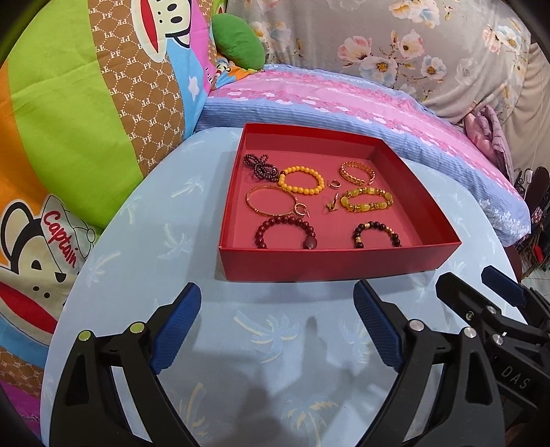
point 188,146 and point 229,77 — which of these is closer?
point 188,146

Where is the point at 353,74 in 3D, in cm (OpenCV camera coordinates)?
(43.7, -83.1, 91.3)

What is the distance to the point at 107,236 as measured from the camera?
0.192m

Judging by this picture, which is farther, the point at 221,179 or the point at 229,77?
the point at 229,77

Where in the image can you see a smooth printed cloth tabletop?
(144, 261)

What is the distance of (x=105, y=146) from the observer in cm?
19.3

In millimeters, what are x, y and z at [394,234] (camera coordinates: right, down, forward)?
(142, 12, 223)

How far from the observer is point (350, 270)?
17.3cm

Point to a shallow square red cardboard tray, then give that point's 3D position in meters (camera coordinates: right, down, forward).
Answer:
(330, 263), at (0.044, 0.031, 0.160)

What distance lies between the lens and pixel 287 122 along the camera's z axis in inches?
17.09

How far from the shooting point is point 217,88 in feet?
1.687

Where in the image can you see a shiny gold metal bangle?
(272,201)

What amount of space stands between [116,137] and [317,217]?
284mm

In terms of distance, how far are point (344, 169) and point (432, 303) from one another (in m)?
0.238

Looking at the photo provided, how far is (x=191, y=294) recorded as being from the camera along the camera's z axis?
102 millimetres

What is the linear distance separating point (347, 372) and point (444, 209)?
1.041 ft

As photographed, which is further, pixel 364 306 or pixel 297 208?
pixel 297 208

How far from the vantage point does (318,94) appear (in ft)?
1.803

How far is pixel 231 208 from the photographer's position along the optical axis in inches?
7.60

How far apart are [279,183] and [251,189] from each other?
0.037m
